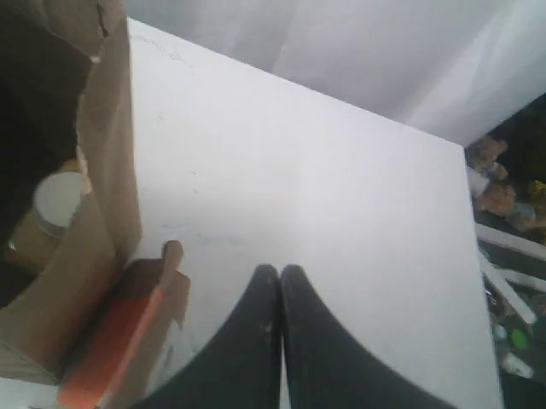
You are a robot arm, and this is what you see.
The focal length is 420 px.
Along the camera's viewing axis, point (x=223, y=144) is 52.4 centimetres out.
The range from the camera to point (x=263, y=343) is 7.8 centimetres.
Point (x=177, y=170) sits 48.5 centimetres from the camera.
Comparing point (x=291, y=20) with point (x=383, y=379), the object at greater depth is point (x=291, y=20).
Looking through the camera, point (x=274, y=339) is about 8.7 centimetres away.
